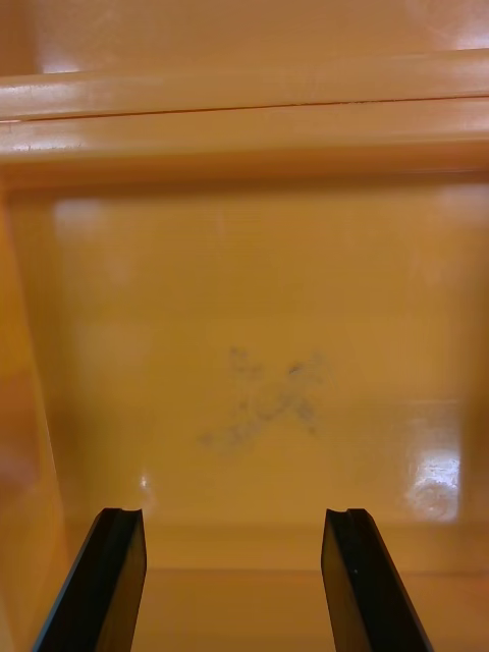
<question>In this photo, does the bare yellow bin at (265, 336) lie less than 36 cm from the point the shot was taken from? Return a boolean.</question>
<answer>True</answer>
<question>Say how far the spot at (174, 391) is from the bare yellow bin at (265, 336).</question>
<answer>6.6 cm</answer>
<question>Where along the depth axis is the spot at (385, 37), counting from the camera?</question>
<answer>19.4 cm</answer>
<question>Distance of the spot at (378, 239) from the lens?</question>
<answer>22.0 cm</answer>
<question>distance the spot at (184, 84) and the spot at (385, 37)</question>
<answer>11.5 cm</answer>
